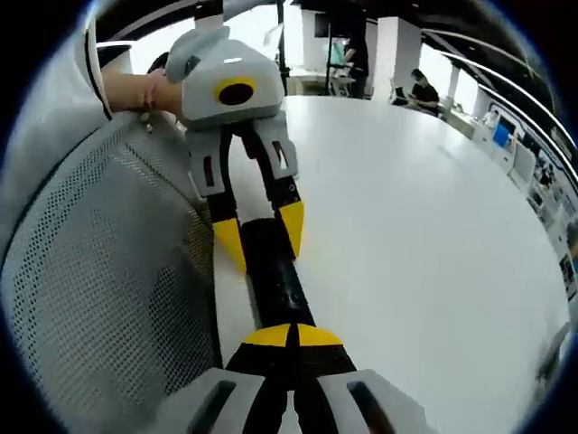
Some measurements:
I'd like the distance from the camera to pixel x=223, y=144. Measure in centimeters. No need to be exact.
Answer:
14
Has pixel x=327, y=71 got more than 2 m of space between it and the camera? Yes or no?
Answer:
no
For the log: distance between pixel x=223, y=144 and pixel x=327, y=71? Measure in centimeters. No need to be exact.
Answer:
185
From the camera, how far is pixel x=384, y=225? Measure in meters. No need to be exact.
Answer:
0.20
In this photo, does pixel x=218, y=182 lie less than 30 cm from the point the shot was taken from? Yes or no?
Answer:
yes
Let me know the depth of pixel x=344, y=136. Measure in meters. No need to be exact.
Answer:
0.35
